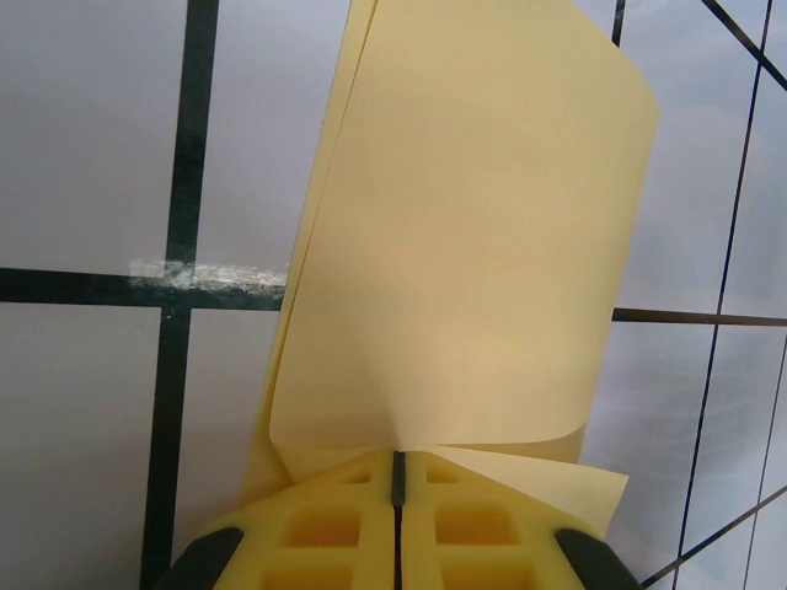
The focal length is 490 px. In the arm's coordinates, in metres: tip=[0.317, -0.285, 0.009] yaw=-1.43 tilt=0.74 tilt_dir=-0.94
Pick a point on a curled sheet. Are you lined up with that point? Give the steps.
Curled sheet: pixel (490, 125)
Spot straight below the gripper: (391, 470)
Error right in the picture ≈ 0.025 m
Error up in the picture ≈ 0.068 m
Picture right, in the arm's axes = (cos(yaw), sin(yaw)) = (cos(-1.43), sin(-1.43)) = (0.140, -0.990)
Picture up, in the arm's axes = (-sin(yaw), cos(yaw)) = (0.990, 0.140)
Move = error right * picture right + error up * picture up = 0.025 * (0.140, -0.990) + 0.068 * (0.990, 0.140) = (0.071, -0.015) m
Target = tip + move = (0.317, -0.285) + (0.071, -0.015) = (0.388, -0.300) m
Length of the move = sqrt(0.071^2 + (-0.015)^2) = 0.073 m
Lined up (within 0.02 m)? 0.073 >= 0.02, so no
